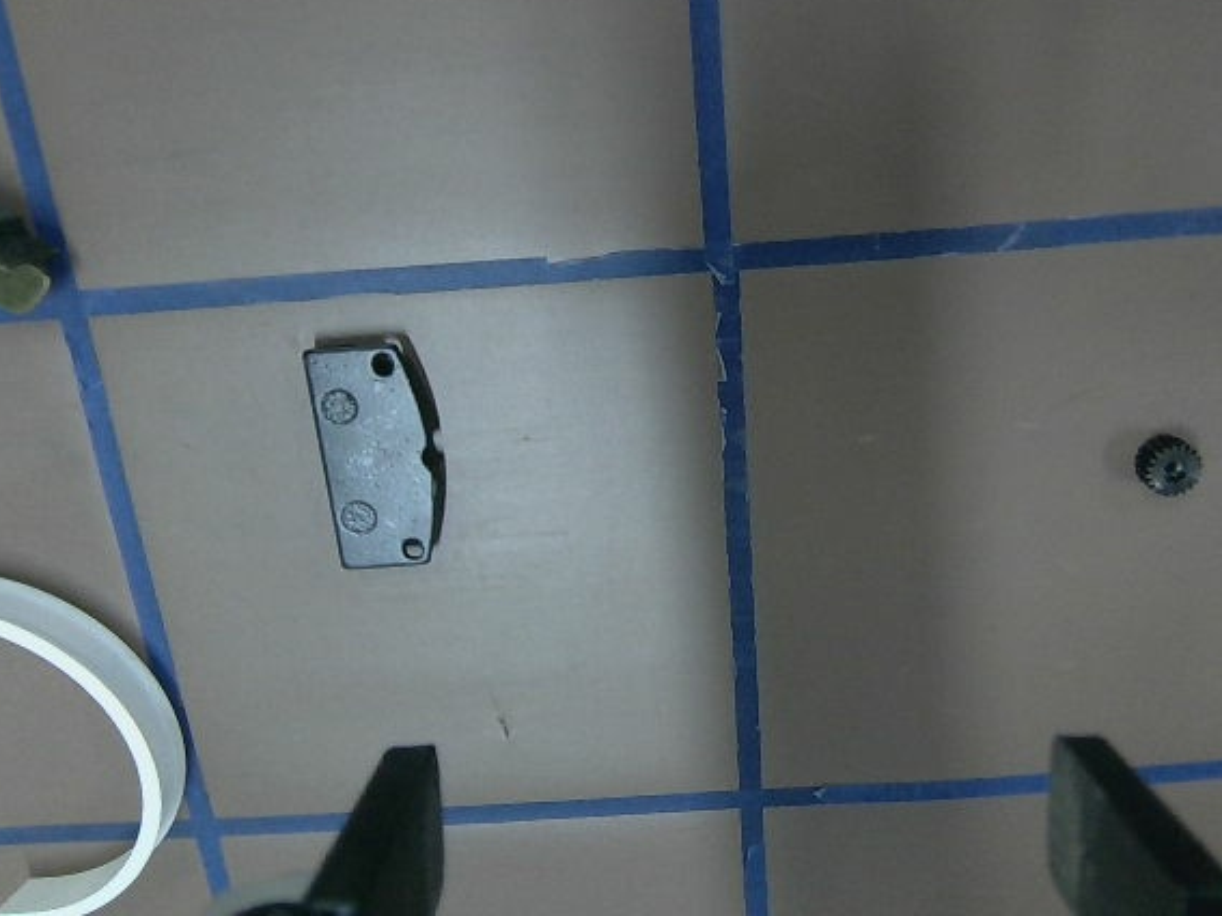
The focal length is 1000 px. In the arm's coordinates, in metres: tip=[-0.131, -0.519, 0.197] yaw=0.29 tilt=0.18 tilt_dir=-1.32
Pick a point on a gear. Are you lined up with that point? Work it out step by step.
Gear: pixel (1164, 462)
Where the gripper would land: (700, 383)
Offset right in the image ≈ 0.174 m
Offset up in the image ≈ -0.033 m
Image right, in the arm's axes = (cos(yaw), sin(yaw)) = (cos(0.29), sin(0.29)) = (0.958, 0.286)
Image up, in the arm's axes = (-sin(yaw), cos(yaw)) = (-0.286, 0.958)
Move = offset right × image right + offset up × image up = 0.174 × (0.958, 0.286) + (-0.033) × (-0.286, 0.958) = (0.176, 0.018) m
Target = tip + move = (-0.131, -0.519) + (0.176, 0.018) = (0.045, -0.501) m
Length of the move = √(0.176² + 0.018²) = 0.177 m
Lined up (within 0.02 m)? 0.177 ≥ 0.02, so no
